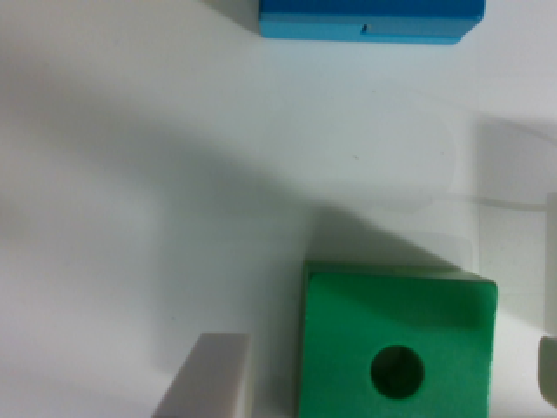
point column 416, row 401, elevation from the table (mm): 31
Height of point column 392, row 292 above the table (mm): 31
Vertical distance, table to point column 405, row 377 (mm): 22
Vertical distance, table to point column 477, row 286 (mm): 32
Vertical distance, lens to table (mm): 198
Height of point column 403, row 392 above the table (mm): 28
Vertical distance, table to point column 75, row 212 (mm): 0
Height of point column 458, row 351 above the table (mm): 31
